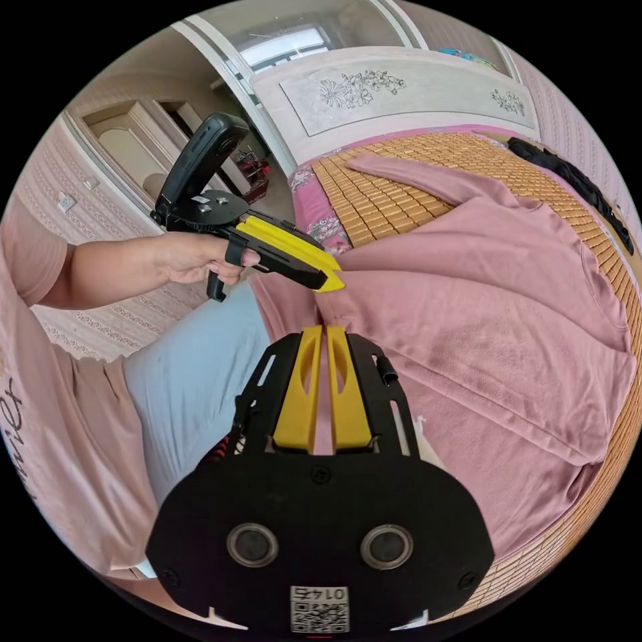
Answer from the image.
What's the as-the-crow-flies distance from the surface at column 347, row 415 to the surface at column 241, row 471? approximately 4.2 centimeters
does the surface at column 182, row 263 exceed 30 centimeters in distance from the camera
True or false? false
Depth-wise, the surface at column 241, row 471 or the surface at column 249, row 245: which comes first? the surface at column 241, row 471
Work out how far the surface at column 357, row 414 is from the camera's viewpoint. approximately 6.7 centimeters
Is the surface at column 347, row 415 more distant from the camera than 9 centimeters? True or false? false
